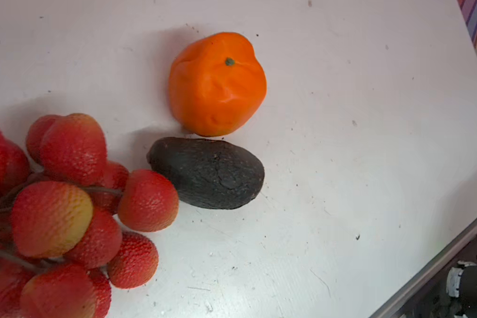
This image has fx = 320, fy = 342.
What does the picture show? It shows an orange fruit, a dark avocado and a cluster of red lychee-like fruits on a white surface.
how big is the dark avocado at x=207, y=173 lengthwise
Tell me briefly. Roughly 88 mm.
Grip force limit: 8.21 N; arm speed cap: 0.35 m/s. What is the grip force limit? 8.21 N
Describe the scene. A white, slightly speckled surface holds an orange fruit with a dark avocado just below it. A bunch of bumpy red fruits that look like lychees fills the lower left. The right side of the surface is mostly empty, with a dark area past its edge at the lower right.
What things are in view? A bunch of red lychee-like fruits, an orange fruit and a dark avocado are on a white surface.
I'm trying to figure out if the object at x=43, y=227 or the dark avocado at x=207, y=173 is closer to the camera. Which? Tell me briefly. Closer: the object at x=43, y=227
